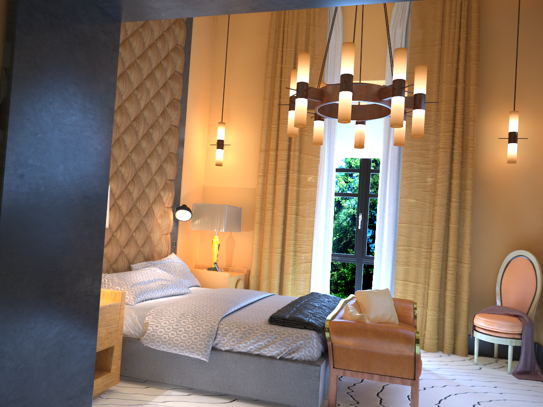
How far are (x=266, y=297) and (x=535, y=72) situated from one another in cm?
370

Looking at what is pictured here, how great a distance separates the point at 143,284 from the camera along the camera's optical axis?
3.94m

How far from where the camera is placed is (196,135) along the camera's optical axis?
576cm

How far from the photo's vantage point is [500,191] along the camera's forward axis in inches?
199

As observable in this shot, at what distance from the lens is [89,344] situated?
6.84 ft

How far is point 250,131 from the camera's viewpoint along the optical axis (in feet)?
19.3

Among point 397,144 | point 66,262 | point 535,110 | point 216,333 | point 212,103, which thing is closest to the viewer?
point 66,262

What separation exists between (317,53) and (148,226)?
2.80 meters

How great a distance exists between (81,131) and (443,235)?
13.2ft

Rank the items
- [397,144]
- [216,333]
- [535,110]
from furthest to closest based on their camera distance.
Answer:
[535,110], [397,144], [216,333]

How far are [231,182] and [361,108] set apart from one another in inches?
95.8

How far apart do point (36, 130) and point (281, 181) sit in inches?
154

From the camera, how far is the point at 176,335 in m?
3.27

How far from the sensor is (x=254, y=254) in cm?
559

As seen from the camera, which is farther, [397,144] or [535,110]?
[535,110]

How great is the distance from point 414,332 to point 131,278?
232 centimetres

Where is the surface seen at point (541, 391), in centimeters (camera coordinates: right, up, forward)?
(221, -146, 385)

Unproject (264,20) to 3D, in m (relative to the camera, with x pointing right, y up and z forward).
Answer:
(-0.08, 2.43, 5.91)

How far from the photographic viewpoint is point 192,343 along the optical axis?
322 cm

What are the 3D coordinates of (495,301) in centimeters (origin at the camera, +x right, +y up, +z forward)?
(238, -94, 500)

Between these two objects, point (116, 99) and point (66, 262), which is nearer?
point (66, 262)

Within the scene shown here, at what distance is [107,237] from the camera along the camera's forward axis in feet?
13.2

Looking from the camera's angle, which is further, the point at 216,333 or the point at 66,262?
the point at 216,333
